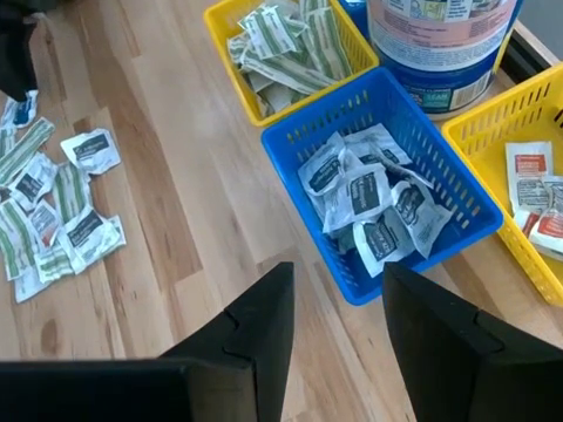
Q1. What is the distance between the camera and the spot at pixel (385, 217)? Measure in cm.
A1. 27.1 cm.

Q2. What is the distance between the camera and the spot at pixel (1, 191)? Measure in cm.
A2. 42.6 cm.

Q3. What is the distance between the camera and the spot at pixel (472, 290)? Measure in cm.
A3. 27.2 cm.

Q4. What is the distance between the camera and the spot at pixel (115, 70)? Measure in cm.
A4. 45.4 cm.

